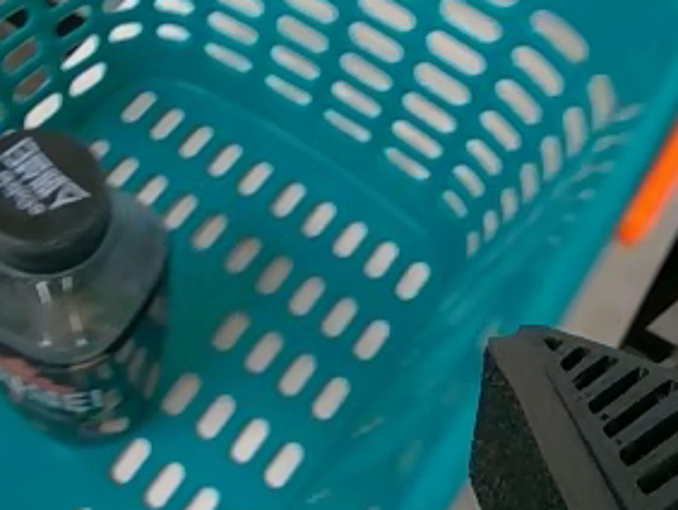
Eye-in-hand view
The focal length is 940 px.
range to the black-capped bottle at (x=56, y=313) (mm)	276
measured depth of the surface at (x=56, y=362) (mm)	282
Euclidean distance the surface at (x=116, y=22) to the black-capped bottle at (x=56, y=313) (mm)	211
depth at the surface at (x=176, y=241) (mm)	441
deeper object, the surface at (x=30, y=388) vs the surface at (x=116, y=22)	surface at (x=116, y=22)
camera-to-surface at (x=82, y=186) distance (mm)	259
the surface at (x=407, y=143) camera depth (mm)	435
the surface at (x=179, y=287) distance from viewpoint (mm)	432
